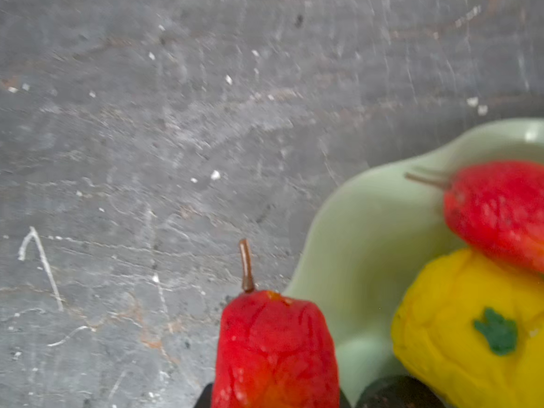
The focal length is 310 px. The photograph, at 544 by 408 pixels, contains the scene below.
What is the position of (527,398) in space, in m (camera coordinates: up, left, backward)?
(-0.063, -0.089, -0.104)

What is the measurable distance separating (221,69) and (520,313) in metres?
0.221

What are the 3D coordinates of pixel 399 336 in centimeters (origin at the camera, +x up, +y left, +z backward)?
(-5.2, -5.3, -12.8)

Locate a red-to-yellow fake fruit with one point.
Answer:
(273, 352)

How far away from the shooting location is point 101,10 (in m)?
0.279

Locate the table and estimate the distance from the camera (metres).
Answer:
[37,134], 0.266 metres

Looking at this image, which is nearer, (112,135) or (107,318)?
(107,318)

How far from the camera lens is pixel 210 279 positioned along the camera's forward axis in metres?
0.205

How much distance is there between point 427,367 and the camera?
0.388 ft

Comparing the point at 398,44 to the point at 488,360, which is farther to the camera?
the point at 398,44

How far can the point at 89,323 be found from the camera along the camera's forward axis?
218mm

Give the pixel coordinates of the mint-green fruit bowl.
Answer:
(358, 231)

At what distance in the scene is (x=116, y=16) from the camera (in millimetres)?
273

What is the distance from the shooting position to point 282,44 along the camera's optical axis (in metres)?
0.230

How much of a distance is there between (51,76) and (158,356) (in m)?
0.237

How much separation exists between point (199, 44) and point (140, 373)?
0.224m

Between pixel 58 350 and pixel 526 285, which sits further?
pixel 58 350

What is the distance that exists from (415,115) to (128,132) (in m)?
0.205

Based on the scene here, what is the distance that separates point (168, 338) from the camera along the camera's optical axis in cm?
20.2

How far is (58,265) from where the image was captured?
0.767 feet
